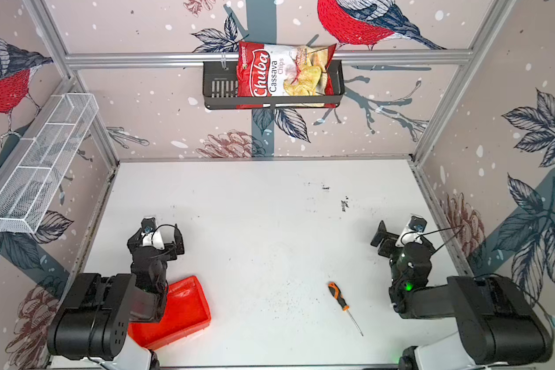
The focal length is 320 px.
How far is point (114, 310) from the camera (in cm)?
47.7
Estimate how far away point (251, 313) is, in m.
0.871
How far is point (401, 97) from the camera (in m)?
1.088
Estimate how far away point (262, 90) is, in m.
0.900
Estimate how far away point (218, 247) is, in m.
0.986
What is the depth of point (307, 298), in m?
0.888
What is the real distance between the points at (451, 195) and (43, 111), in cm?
127.3
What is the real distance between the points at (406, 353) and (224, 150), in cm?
86.9
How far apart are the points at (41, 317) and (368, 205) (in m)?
1.023
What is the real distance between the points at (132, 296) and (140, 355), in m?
0.187
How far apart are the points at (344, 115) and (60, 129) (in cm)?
90.3
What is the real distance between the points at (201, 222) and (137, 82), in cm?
49.9
